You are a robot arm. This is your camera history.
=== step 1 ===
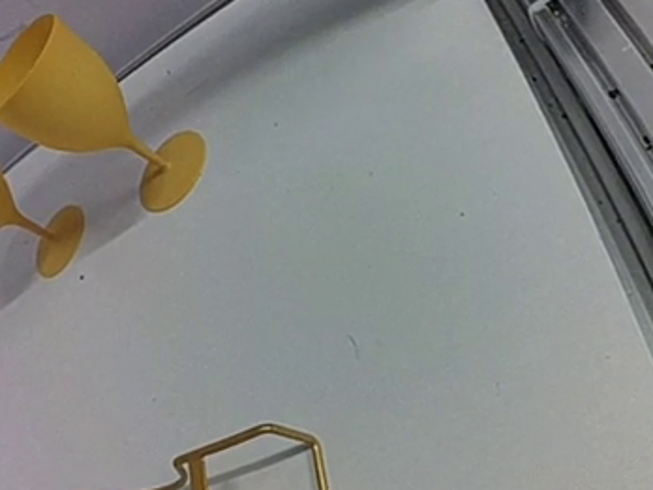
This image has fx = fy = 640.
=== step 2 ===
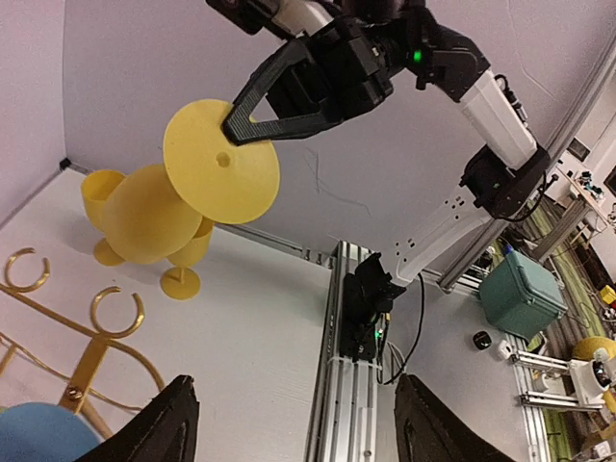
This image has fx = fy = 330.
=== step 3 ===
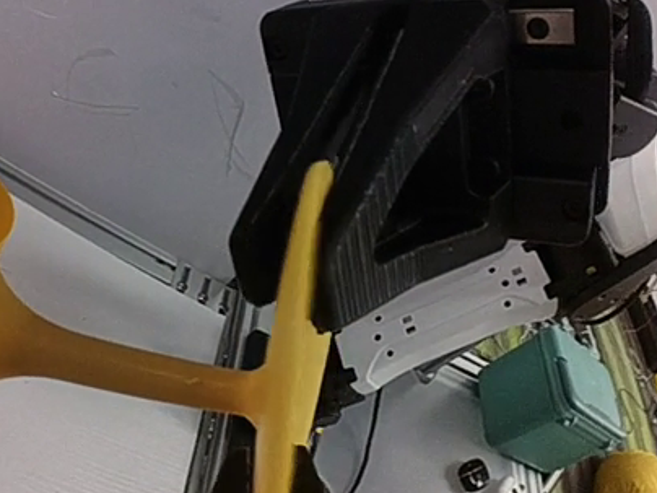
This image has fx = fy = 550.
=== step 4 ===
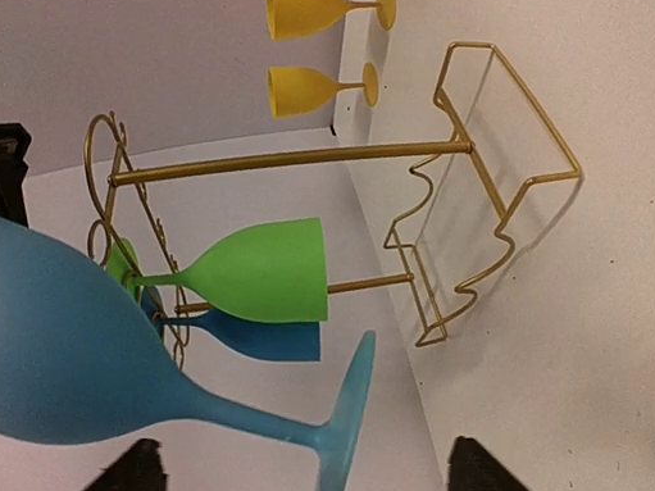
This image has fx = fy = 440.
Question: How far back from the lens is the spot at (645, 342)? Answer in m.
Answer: The camera's distance to the spot at (645, 342) comes out to 0.233 m.

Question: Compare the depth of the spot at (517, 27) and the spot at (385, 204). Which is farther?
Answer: Of the pair the spot at (517, 27) and the spot at (385, 204), the one farther out is the spot at (385, 204).

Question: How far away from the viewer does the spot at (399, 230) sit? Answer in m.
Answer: Looking through the camera, the spot at (399, 230) is about 0.685 m away.

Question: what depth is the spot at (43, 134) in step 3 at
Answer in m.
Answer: The range from the camera to the spot at (43, 134) in step 3 is 0.543 m.

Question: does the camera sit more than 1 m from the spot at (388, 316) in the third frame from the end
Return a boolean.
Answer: false

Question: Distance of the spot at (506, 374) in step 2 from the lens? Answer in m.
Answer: The spot at (506, 374) in step 2 is at a depth of 0.634 m.

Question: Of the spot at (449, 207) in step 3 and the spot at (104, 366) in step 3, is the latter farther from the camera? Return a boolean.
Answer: false

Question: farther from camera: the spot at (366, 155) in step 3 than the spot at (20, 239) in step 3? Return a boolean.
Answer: false

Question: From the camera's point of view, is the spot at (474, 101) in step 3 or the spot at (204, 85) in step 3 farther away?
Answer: Of the spot at (204, 85) in step 3 and the spot at (474, 101) in step 3, the one farther from the camera is the spot at (204, 85) in step 3.

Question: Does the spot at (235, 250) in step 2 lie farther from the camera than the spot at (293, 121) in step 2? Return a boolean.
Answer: true

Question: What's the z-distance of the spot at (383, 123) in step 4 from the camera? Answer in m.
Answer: Along the camera's viewing axis, the spot at (383, 123) in step 4 is 0.664 m out.

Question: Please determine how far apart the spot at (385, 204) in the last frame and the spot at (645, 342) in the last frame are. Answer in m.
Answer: A string stretched from the spot at (385, 204) in the last frame to the spot at (645, 342) in the last frame would measure 0.523 m.

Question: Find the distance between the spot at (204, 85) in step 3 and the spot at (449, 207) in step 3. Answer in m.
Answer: Between the spot at (204, 85) in step 3 and the spot at (449, 207) in step 3, the distance is 0.432 m.

